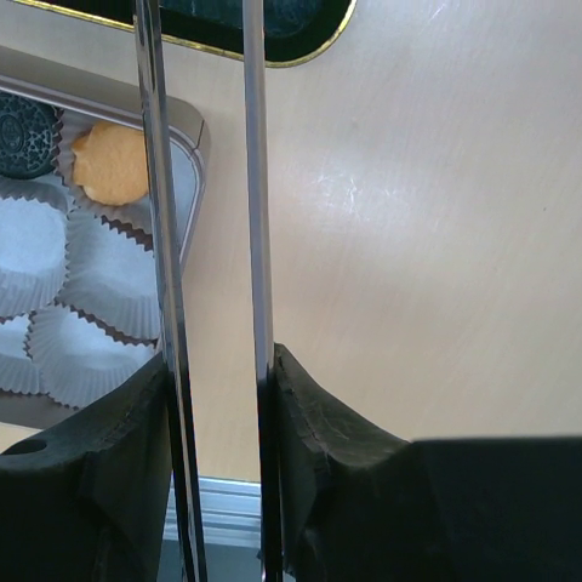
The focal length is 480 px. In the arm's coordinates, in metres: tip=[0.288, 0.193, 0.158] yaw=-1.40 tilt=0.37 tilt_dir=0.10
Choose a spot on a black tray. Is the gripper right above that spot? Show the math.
Black tray: at (302, 27)
Spot straight below the gripper: (224, 216)
Offset right in the picture ~ 0.037 m
Offset up in the picture ~ 0.091 m
Picture right, in the arm's axes = (cos(yaw), sin(yaw)) = (cos(-1.40), sin(-1.40)) = (0.170, -0.985)
Picture up, in the arm's axes = (-sin(yaw), cos(yaw)) = (0.985, 0.170)
Move = offset right * picture right + offset up * picture up = 0.037 * (0.170, -0.985) + 0.091 * (0.985, 0.170) = (0.096, -0.021) m
New position = tip + move = (0.288, 0.193) + (0.096, -0.021) = (0.384, 0.172) m
Distance to move = sqrt(0.096**2 + (-0.021)**2) = 0.098 m
Lined up (within 0.02 m)? 0.098 >= 0.02, so no
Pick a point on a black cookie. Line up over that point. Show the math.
Black cookie: at (9, 127)
Spot straight below the gripper: (224, 216)
Offset right in the picture ~ -0.099 m
Offset up in the picture ~ 0.052 m
Picture right, in the arm's axes = (cos(yaw), sin(yaw)) = (cos(-1.40), sin(-1.40)) = (0.170, -0.985)
Picture up, in the arm's axes = (-sin(yaw), cos(yaw)) = (0.985, 0.170)
Move = offset right * picture right + offset up * picture up = -0.099 * (0.170, -0.985) + 0.052 * (0.985, 0.170) = (0.034, 0.106) m
New position = tip + move = (0.288, 0.193) + (0.034, 0.106) = (0.322, 0.299) m
Distance to move = sqrt(0.034**2 + 0.106**2) = 0.111 m
Already lined up (within 0.02 m)? 0.111 >= 0.02, so no
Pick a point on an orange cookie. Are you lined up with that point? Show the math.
Orange cookie: at (110, 158)
Spot straight below the gripper: (224, 216)
Offset right in the picture ~ -0.051 m
Offset up in the picture ~ 0.038 m
Picture right, in the arm's axes = (cos(yaw), sin(yaw)) = (cos(-1.40), sin(-1.40)) = (0.170, -0.985)
Picture up, in the arm's axes = (-sin(yaw), cos(yaw)) = (0.985, 0.170)
Move = offset right * picture right + offset up * picture up = -0.051 * (0.170, -0.985) + 0.038 * (0.985, 0.170) = (0.029, 0.057) m
New position = tip + move = (0.288, 0.193) + (0.029, 0.057) = (0.317, 0.250) m
Distance to move = sqrt(0.029**2 + 0.057**2) = 0.064 m
Lined up (within 0.02 m)? 0.064 >= 0.02, so no
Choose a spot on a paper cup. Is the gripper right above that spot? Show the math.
Paper cup: at (0, 247)
Spot straight below the gripper: (224, 216)
Offset right in the picture ~ -0.125 m
Offset up in the picture ~ -0.015 m
Picture right, in the arm's axes = (cos(yaw), sin(yaw)) = (cos(-1.40), sin(-1.40)) = (0.170, -0.985)
Picture up, in the arm's axes = (-sin(yaw), cos(yaw)) = (0.985, 0.170)
Move = offset right * picture right + offset up * picture up = -0.125 * (0.170, -0.985) + (-0.015) * (0.985, 0.170) = (-0.036, 0.121) m
New position = tip + move = (0.288, 0.193) + (-0.036, 0.121) = (0.252, 0.314) m
Distance to move = sqrt((-0.036)**2 + 0.121**2) = 0.126 m
Lined up (within 0.02 m)? 0.126 >= 0.02, so no
